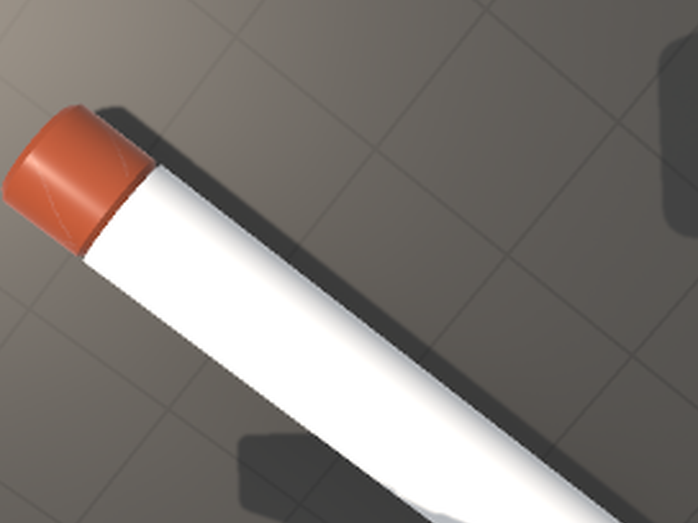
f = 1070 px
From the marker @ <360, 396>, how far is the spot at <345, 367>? Roughly 0.4 centimeters
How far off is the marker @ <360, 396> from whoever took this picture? Roughly 13.4 centimeters
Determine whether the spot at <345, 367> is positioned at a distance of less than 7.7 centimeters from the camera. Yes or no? No
